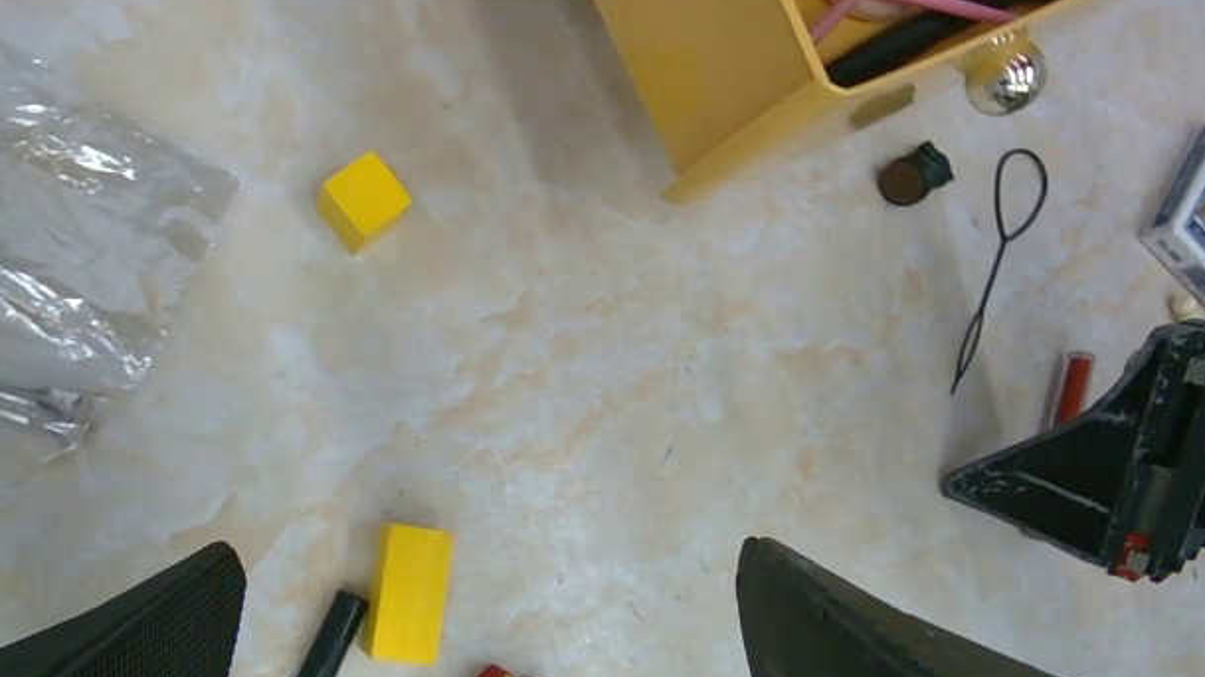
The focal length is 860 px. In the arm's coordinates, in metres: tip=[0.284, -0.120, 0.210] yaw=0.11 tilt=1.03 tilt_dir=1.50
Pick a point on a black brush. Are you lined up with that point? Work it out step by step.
Black brush: at (921, 32)
Spot straight below the gripper: (343, 563)
Gap right in the image ≈ 0.181 m
Gap up in the image ≈ 0.185 m
Image right, in the arm's axes = (cos(yaw), sin(yaw)) = (cos(0.11), sin(0.11)) = (0.994, 0.110)
Image up, in the arm's axes = (-sin(yaw), cos(yaw)) = (-0.110, 0.994)
Move = gap right * image right + gap up * image up = 0.181 * (0.994, 0.110) + 0.185 * (-0.110, 0.994) = (0.160, 0.204) m
New position = tip + move = (0.284, -0.120) + (0.160, 0.204) = (0.444, 0.084) m
Length of the move = sqrt(0.160^2 + 0.204^2) = 0.259 m
Lined up (within 0.02 m)? 0.259 >= 0.02, so no
